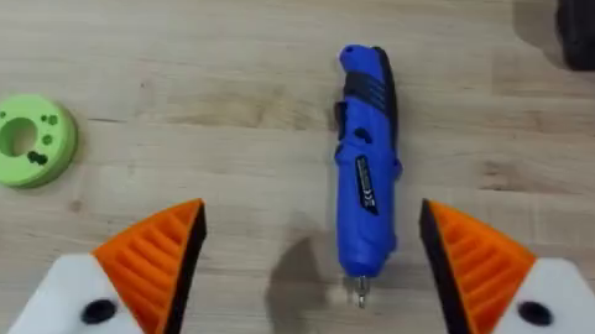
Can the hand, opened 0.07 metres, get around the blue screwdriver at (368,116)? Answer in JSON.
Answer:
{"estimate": true}
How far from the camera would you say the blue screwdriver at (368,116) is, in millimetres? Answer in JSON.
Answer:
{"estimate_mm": 386}
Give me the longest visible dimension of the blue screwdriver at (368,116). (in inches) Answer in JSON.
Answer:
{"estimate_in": 8.0}
